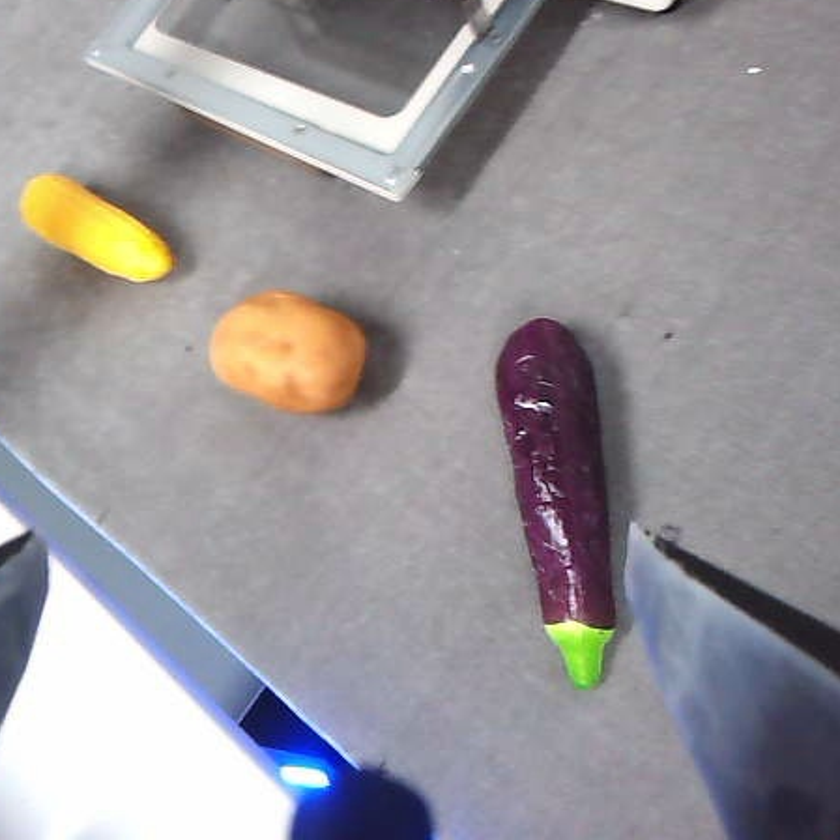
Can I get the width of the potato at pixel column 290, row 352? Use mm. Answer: 58
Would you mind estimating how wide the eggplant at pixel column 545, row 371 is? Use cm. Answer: 3.8
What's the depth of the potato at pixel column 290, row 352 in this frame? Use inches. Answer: 17.0
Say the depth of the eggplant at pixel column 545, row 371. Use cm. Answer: 39.2
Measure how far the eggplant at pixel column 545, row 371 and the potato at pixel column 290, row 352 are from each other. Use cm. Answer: 12.8
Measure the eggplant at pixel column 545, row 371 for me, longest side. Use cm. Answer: 16.5
